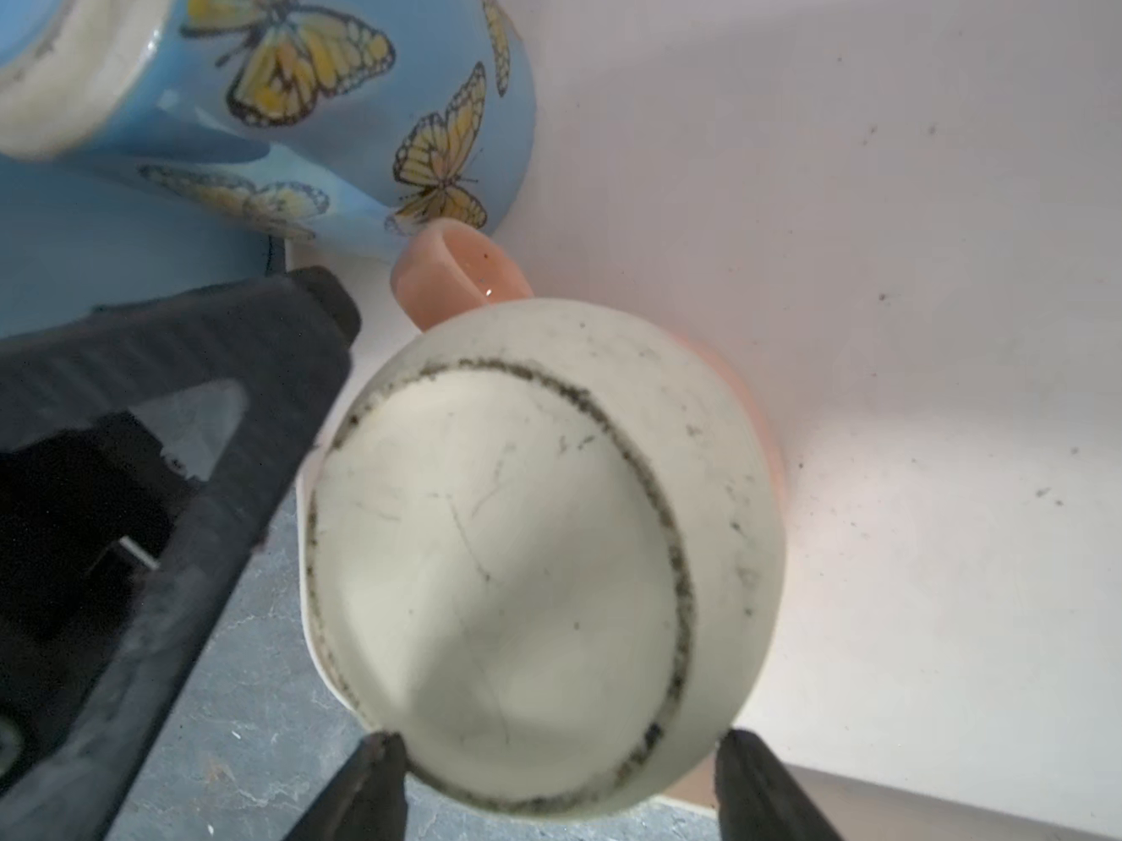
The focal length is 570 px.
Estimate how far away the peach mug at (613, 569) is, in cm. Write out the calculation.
Real size ≈ 7.7 cm
Edge pixels: (324, 461), (772, 629)
Size in pixels = √((772 − 324)² + (629 − 461)²) = 478 px
Distance from the camera = focal length × real size / size in pixels = 570 × 7.7 / 478 = 9.2 cm
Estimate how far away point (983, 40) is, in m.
0.131
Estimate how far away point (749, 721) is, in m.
0.166
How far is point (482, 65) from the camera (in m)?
0.143
